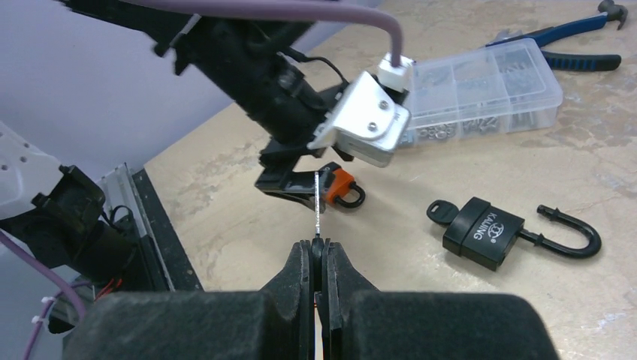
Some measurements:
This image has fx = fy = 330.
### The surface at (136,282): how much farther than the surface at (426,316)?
The surface at (136,282) sits 37.0 centimetres further back.

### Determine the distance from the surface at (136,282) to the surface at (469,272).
That's roughly 38.2 centimetres.

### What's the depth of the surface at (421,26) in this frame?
I'd estimate 63.8 centimetres.

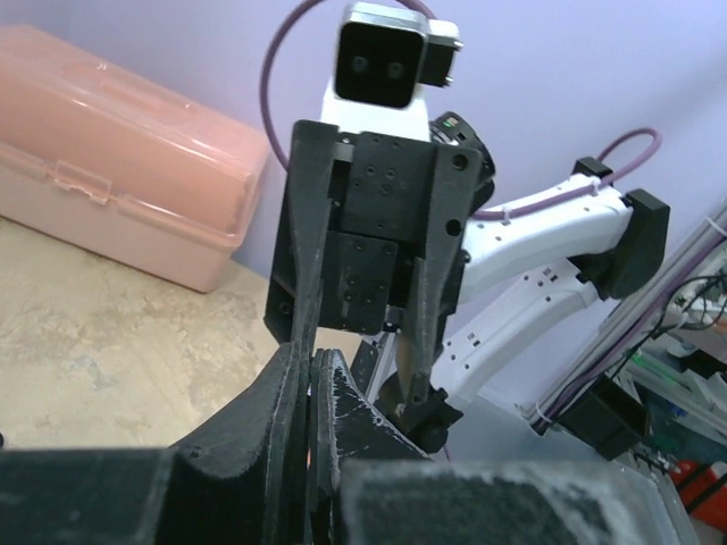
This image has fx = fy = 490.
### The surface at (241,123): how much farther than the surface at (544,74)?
The surface at (241,123) sits 11.2 centimetres further back.

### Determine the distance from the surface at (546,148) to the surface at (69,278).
That's roughly 68.1 centimetres.

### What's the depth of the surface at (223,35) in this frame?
I'd estimate 74.3 centimetres.

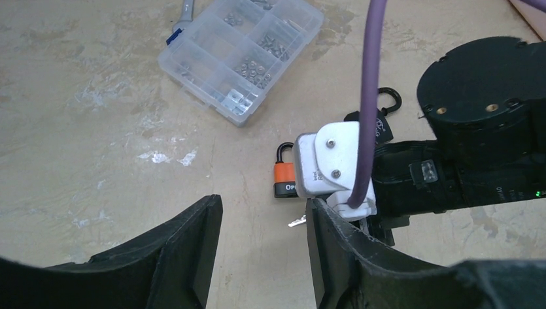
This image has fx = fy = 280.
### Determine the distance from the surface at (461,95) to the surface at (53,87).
That's roughly 44.9 centimetres.

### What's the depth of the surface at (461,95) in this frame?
I'd estimate 14.4 centimetres.

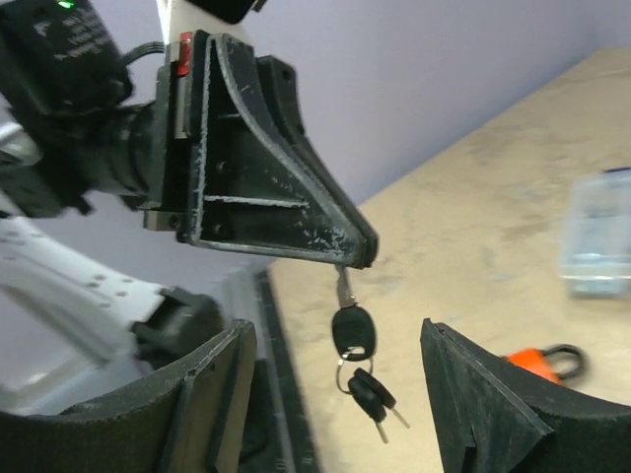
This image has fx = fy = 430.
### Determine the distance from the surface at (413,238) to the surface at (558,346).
That's roughly 26.3 centimetres.

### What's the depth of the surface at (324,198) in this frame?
I'd estimate 18.2 centimetres.

